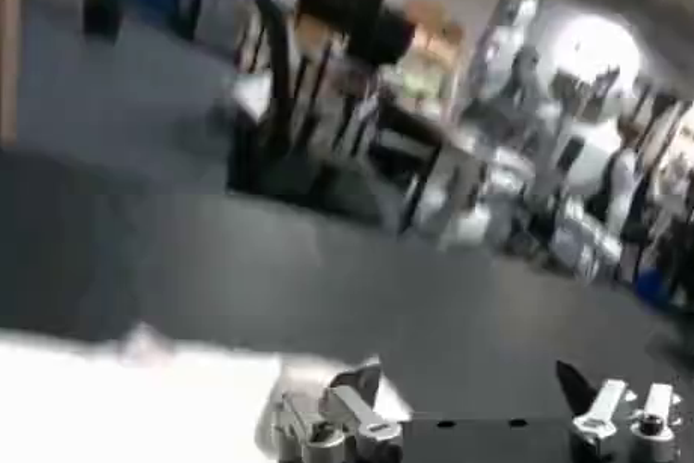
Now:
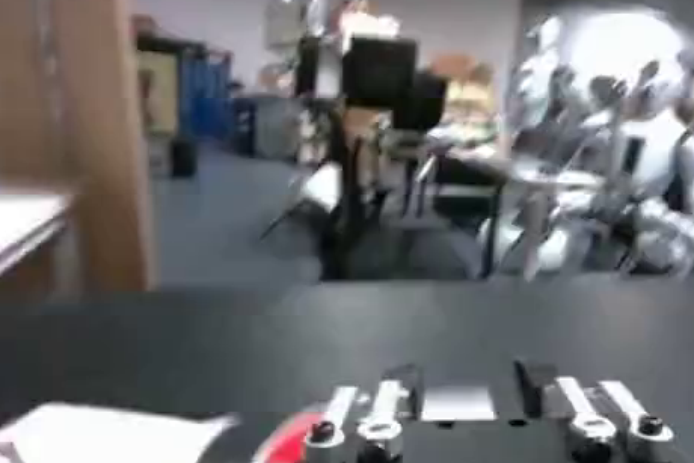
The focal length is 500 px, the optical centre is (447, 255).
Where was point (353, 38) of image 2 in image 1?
out of view
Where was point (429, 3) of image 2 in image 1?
out of view
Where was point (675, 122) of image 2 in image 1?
[615, 134]
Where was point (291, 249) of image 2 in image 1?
[203, 152]
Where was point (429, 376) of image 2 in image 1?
[290, 316]
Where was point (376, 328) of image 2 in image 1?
[249, 251]
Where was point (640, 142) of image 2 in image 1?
[580, 144]
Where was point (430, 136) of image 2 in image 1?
[380, 76]
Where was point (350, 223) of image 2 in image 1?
[272, 141]
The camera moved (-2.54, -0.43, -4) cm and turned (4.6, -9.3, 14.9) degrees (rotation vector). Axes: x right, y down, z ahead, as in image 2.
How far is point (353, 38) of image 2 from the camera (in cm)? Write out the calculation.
Same point in image 1: out of view, so can't triangulate
Depth by eye ~ 228.5 cm
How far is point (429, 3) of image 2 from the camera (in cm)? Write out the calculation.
Same point in image 1: out of view, so can't triangulate
Depth by eye ~ 790.6 cm
